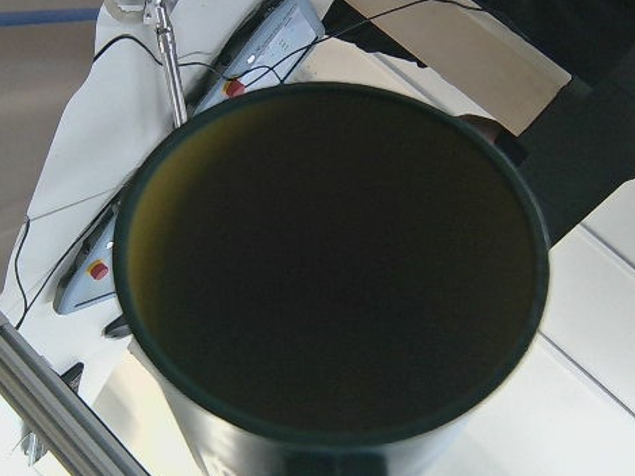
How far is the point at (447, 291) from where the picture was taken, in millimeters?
Around 146 millimeters
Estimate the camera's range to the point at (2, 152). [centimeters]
Around 49.0 centimeters
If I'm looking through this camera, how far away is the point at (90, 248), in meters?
Around 0.981 meters
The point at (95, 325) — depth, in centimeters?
Around 134.1 centimeters
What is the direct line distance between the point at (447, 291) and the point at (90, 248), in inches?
Around 36.3 inches
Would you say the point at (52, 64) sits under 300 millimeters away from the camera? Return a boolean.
False
